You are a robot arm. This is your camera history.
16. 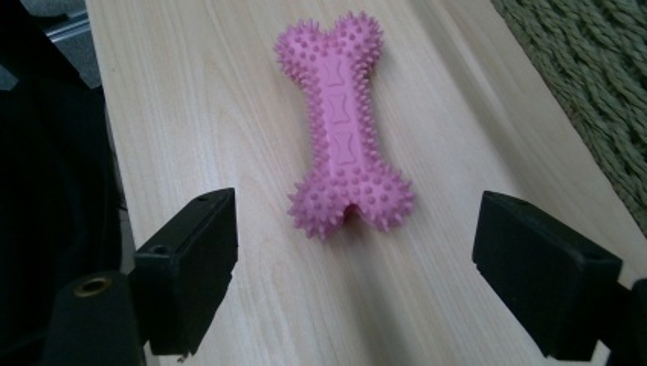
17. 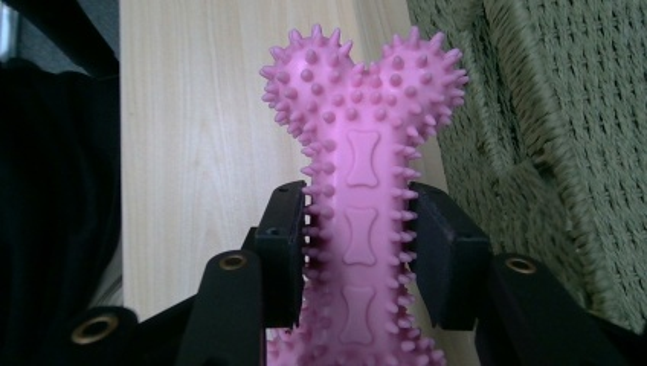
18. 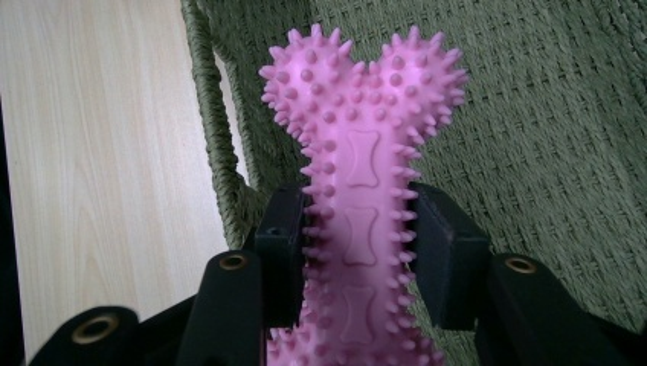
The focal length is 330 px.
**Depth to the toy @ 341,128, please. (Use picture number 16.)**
about 15.7 centimeters

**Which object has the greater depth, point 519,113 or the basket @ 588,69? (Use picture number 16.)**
point 519,113

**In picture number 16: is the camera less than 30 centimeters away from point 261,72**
yes

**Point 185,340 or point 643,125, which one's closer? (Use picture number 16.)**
point 185,340

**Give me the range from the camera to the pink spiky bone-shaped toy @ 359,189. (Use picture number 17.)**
about 7.7 centimeters

